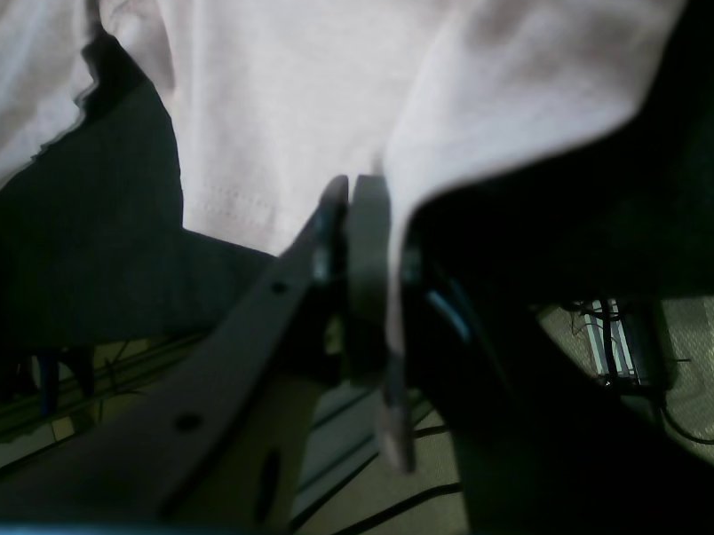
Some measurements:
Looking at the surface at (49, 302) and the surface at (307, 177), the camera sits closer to the surface at (307, 177).
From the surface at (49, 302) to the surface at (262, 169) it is 279 mm.
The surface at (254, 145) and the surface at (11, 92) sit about 220 mm from each other.
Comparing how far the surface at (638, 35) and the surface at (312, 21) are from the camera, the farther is the surface at (312, 21).
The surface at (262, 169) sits 155 mm from the camera.
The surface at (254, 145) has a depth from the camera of 154 mm.
